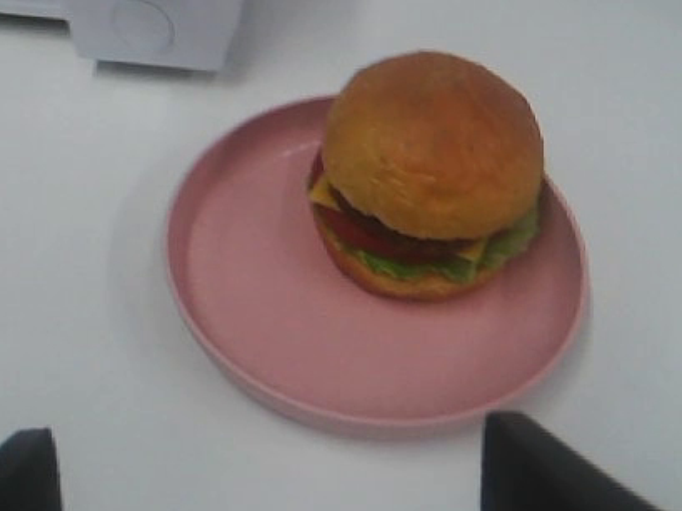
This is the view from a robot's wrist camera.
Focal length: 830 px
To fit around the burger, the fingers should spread 11 centimeters.
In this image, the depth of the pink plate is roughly 41 centimeters.
